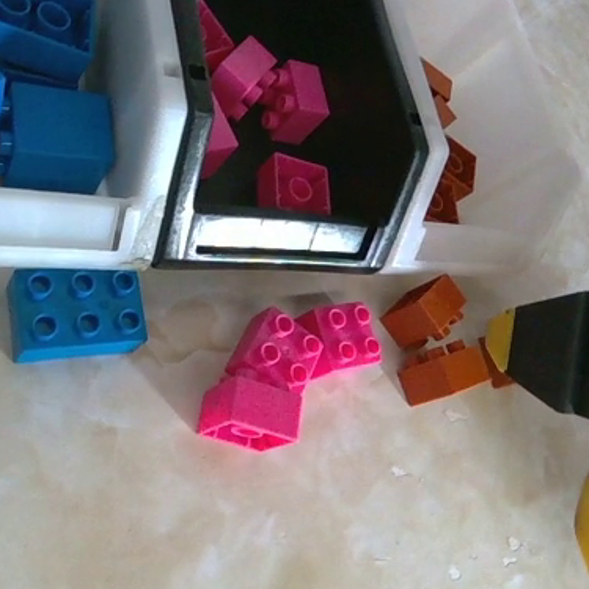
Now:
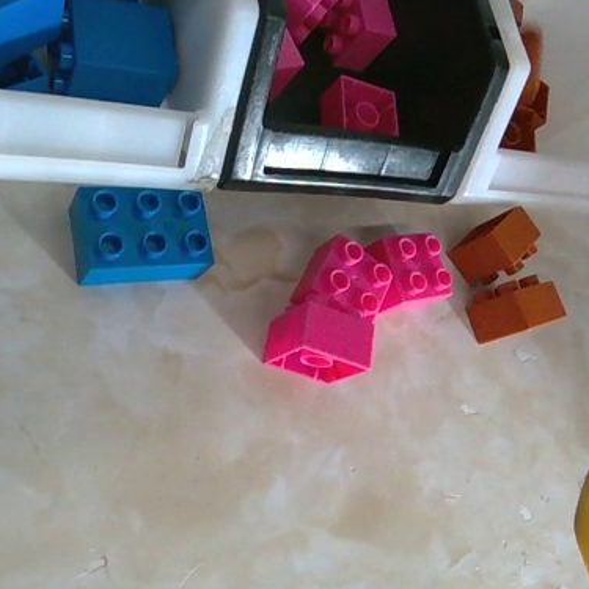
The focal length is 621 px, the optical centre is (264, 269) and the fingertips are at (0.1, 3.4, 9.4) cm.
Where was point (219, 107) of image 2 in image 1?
[150, 195]
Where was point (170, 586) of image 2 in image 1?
out of view
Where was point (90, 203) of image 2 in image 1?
[25, 285]
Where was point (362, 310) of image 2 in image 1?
[291, 381]
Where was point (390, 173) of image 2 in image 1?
[320, 248]
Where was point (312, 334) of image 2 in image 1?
[241, 409]
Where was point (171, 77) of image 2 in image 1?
[108, 162]
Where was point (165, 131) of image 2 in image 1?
[99, 217]
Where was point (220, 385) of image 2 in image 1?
[153, 457]
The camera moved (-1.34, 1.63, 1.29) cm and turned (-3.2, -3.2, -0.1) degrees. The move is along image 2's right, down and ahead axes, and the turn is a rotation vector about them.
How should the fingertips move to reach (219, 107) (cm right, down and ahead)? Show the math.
Same point in image 1: (150, 195)
Lens distortion: small
With the camera's turn undone = (150, 195) rotated by (3.2, 3.2, 0.1) degrees = (185, 160)
Parallax in y = 160 - 107 = 53 px
Pixels from centre = 160 - 269 = -109 px
Depth = (focal length * move down - pixels from centre * move ahead) / parallax = (621 * 1.63 - (-109) * 1.29) / 53 = (1012.23 - (-140.61)) / 53 = 1152.84 / 53 = 21.8 cm
Right of the camera = (x - centre x) * depth / focal length = (219 - 264) * 21.8 / 621 = -1.6 cm
Down from the camera = (y - centre y) * depth / focal length = (107 - 269) * 21.8 / 621 = -5.7 cm
Offset = (right, down, depth) - fingertips = (-1.6, -5.7, 21.8) - (0.1, 3.4, 9.4) = (-1.7, -9.1, 12.4) cm
Between the fingers? no
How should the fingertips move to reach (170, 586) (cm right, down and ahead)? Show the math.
Same point in image 1: out of view, so can't triangulate
Depth ~ 20.8 cm
Right of the camera ~ -3.2 cm
Down from the camera ~ 10.8 cm
Offset = (right, down, depth) - fingertips = (-3.2, 10.8, 20.8) - (0.1, 3.4, 9.4) = (-3.3, 7.4, 11.4) cm
Between the fingers? no
